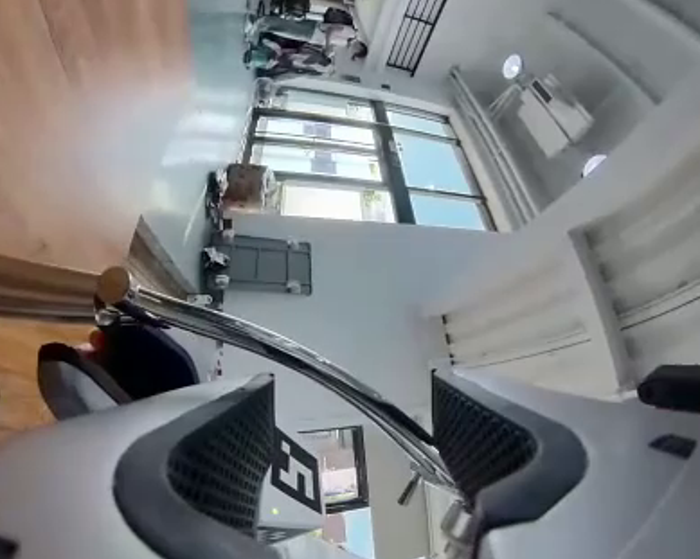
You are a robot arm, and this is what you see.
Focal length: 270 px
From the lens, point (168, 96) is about 53 cm away.
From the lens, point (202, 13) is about 144 cm away.
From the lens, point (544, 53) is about 391 cm away.
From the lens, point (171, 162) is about 169 cm away.
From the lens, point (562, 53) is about 353 cm away.
